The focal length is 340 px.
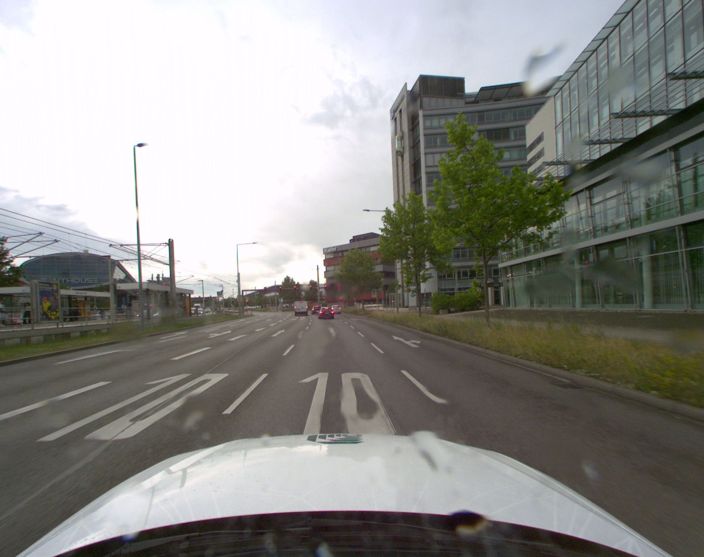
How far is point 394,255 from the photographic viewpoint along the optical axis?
2522 centimetres

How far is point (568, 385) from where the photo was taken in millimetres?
6597

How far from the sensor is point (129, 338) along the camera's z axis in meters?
16.4

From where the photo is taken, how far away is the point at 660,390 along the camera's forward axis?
5.43 meters

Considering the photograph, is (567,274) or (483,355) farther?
(567,274)

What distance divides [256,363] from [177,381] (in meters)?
2.51

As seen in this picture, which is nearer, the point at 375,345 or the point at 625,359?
the point at 625,359

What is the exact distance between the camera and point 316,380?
6.98 m

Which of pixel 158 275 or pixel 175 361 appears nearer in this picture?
pixel 175 361

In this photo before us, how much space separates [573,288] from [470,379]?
21464 mm

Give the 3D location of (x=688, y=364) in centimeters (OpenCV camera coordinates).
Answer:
(518, 133, 548)

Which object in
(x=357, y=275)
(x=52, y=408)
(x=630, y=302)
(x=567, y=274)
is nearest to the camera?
(x=52, y=408)

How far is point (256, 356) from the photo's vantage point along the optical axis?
10.6m

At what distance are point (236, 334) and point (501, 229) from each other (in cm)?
1458

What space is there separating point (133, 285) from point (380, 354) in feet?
68.9

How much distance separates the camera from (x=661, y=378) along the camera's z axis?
5633 millimetres

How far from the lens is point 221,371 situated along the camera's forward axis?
7.93 meters

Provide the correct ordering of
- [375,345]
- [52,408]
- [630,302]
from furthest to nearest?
[630,302]
[375,345]
[52,408]

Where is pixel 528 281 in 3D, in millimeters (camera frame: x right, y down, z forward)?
(14731, 324, 29513)

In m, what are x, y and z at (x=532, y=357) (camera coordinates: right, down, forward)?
(4.49, 1.98, 8.64)

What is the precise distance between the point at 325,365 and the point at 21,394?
633 cm

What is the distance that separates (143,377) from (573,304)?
2620 cm

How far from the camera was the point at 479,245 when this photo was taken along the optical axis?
1374 cm
